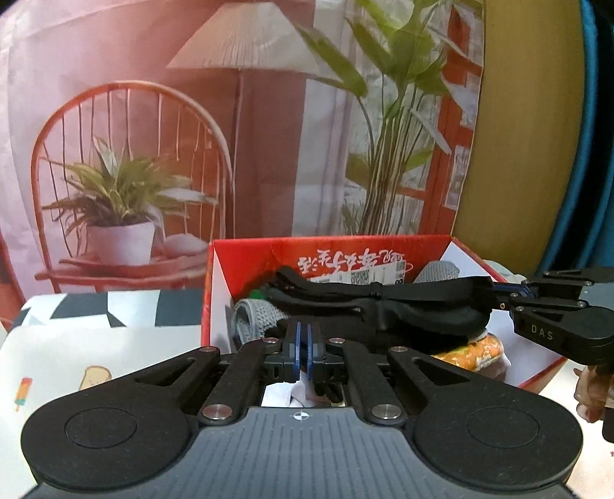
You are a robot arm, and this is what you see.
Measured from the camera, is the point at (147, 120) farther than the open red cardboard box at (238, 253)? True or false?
true

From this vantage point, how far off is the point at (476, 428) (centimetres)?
4.6

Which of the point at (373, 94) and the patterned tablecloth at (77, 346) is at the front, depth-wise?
patterned tablecloth at (77, 346)

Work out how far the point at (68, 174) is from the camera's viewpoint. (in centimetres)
34.6

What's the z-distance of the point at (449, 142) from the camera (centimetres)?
49.1

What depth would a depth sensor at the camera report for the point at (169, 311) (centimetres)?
35.1

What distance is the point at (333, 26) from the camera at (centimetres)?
34.1

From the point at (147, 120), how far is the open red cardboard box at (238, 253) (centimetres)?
27.9

